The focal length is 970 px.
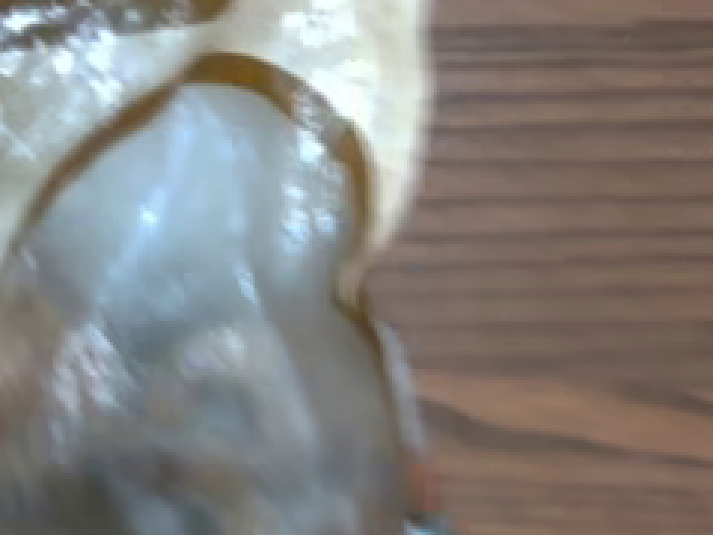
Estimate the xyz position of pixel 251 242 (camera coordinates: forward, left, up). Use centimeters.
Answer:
(15.6, 1.7, 0.4)

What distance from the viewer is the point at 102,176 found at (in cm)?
14.0

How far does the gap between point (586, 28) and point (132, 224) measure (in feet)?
0.378

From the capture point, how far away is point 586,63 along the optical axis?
0.214 metres

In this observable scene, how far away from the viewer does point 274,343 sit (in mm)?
163

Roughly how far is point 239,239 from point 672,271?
115 mm

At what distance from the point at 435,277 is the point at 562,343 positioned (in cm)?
3.4

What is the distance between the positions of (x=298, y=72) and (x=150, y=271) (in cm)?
4.0

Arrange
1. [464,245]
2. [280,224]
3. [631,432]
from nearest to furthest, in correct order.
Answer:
[280,224] → [464,245] → [631,432]

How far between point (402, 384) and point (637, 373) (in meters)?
0.056

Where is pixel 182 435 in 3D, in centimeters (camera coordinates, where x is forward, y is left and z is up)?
(15.3, 2.8, -2.7)

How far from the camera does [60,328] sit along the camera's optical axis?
5.57 inches

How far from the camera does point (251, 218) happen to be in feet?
0.509

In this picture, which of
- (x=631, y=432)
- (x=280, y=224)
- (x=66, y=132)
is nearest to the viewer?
(x=66, y=132)

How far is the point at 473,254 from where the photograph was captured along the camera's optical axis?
0.210 meters

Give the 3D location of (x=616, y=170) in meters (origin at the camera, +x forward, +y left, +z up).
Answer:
(0.220, -0.055, 0.021)

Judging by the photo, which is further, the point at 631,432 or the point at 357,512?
the point at 631,432

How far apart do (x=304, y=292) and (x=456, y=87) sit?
6.2 centimetres

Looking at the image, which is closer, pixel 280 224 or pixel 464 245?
pixel 280 224

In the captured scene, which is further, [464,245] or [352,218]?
[464,245]

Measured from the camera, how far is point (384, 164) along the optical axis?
0.174 metres

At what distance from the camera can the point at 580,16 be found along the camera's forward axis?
8.33 inches

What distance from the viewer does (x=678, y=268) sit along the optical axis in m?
0.229
